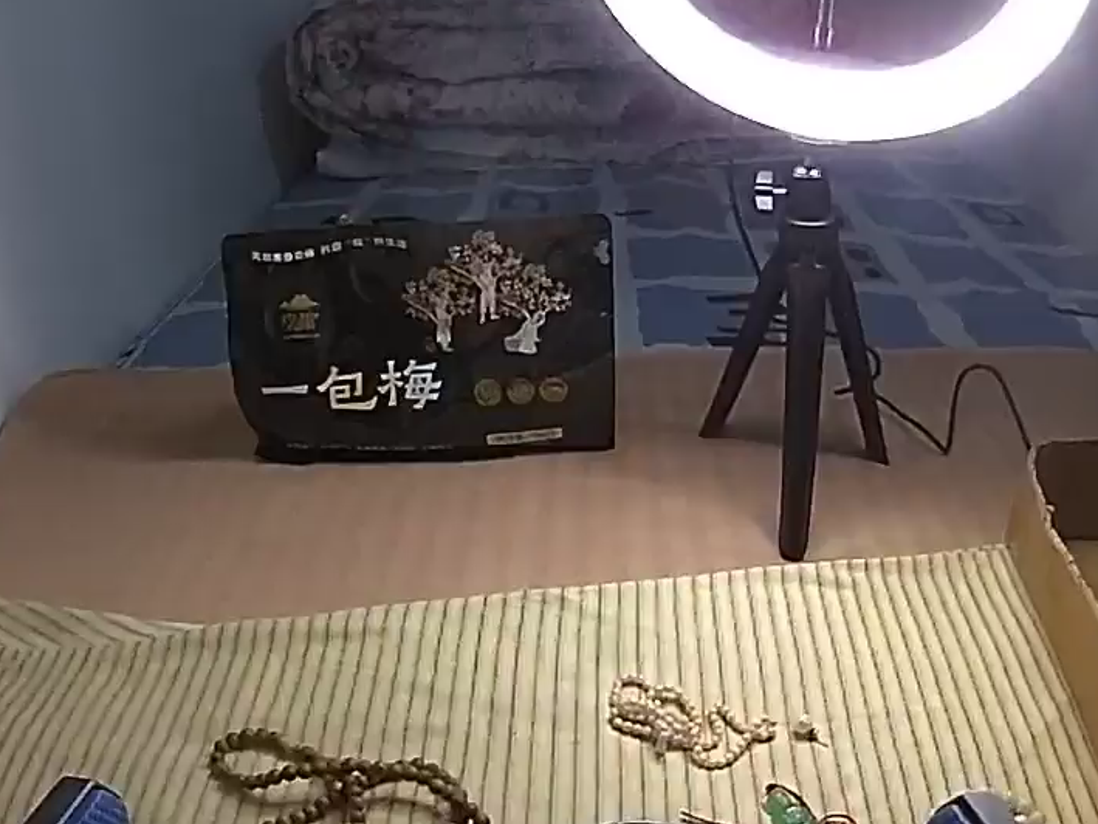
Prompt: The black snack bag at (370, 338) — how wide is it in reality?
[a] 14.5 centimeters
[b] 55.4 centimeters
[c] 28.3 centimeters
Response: [a] 14.5 centimeters

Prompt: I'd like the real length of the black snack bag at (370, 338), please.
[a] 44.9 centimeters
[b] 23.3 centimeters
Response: [b] 23.3 centimeters

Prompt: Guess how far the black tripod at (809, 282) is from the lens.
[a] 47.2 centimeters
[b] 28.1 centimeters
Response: [a] 47.2 centimeters

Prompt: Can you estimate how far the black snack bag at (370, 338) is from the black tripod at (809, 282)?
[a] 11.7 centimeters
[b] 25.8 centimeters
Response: [b] 25.8 centimeters

